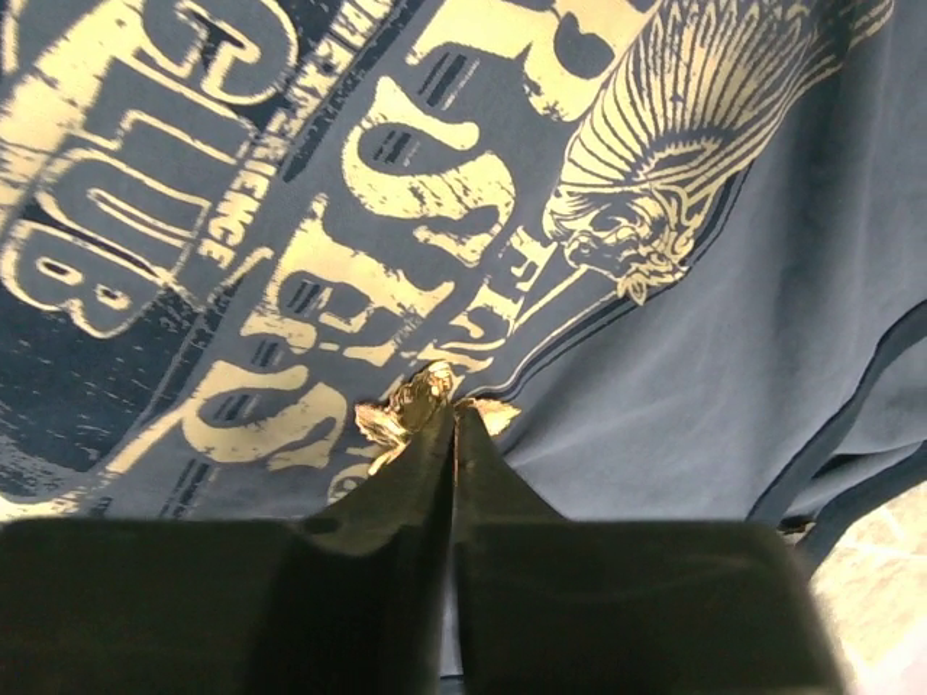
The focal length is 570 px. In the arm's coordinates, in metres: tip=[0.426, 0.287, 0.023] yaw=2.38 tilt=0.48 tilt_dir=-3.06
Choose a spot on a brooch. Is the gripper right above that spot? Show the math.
Brooch: at (406, 413)
Going straight down, the gripper lands at: (454, 415)
Gap right in the picture ≈ -0.013 m
Gap up in the picture ≈ 0.004 m
Picture right, in the arm's axes = (cos(yaw), sin(yaw)) = (cos(2.38), sin(2.38)) = (-0.724, 0.690)
Picture up, in the arm's axes = (-sin(yaw), cos(yaw)) = (-0.690, -0.724)
Move = gap right * picture right + gap up * picture up = -0.013 * (-0.724, 0.690) + 0.004 * (-0.690, -0.724) = (0.007, -0.012) m
New position = tip + move = (0.426, 0.287) + (0.007, -0.012) = (0.433, 0.275) m
Length of the move = sqrt(0.007^2 + (-0.012)^2) = 0.014 m
Lined up (within 0.02 m)? 0.014 < 0.02, so yes
